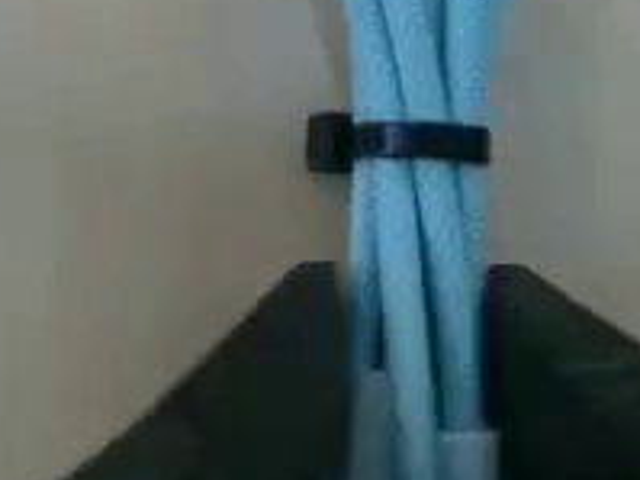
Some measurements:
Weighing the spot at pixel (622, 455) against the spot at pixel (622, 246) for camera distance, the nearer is the spot at pixel (622, 455).
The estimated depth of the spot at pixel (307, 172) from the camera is 0.112 m.
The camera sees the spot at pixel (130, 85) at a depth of 0.110 m.
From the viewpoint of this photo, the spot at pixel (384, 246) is 0.098 m away.
